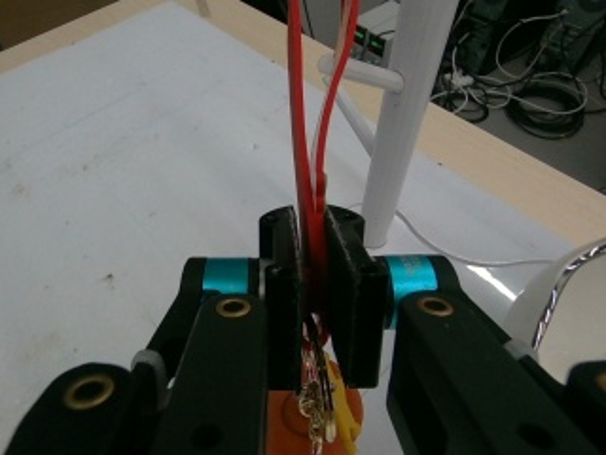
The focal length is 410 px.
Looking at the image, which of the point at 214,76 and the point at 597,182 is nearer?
the point at 214,76

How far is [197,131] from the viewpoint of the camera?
353 millimetres

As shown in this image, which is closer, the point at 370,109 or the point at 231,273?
the point at 231,273

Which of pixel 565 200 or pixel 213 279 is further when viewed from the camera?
pixel 565 200

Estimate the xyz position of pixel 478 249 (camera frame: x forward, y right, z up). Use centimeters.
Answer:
(28.6, 11.6, -1.5)

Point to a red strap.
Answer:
(300, 133)

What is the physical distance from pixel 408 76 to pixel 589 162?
1344mm

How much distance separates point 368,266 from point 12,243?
30.5 cm

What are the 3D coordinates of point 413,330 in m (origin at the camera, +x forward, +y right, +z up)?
(0.068, 0.018, -0.017)

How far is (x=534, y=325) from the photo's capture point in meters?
0.169

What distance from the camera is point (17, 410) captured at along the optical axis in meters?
0.218

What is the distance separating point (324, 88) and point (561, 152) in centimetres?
116.5

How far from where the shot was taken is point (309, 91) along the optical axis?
0.381m

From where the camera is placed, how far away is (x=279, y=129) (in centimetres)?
35.4

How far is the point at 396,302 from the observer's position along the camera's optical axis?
0.084 metres

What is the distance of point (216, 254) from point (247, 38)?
0.273 metres

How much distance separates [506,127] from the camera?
134.7 centimetres

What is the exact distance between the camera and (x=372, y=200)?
9.48 inches
